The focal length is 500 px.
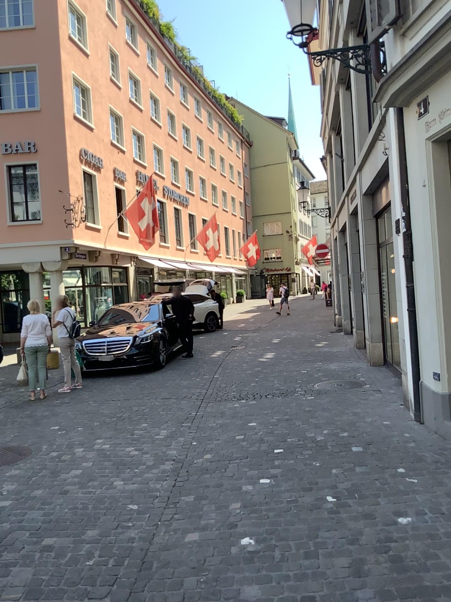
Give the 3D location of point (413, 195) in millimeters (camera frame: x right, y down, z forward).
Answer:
(1827, -1015, 4883)

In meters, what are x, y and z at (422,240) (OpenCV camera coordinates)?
(1.84, -0.55, 4.68)

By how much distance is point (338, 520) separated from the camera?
3213mm

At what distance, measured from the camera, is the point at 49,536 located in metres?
3.30

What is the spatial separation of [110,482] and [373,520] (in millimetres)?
2164

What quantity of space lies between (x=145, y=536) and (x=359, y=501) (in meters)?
1.46

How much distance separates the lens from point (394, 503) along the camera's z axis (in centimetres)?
337

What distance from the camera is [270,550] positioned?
2941 mm

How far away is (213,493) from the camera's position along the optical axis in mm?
3801

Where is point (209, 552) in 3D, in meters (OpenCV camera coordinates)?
(-0.10, 1.51, 2.98)

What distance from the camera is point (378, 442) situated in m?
4.63

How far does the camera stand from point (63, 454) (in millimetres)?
4938

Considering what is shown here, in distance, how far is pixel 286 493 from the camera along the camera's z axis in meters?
3.68

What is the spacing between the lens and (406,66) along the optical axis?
445cm
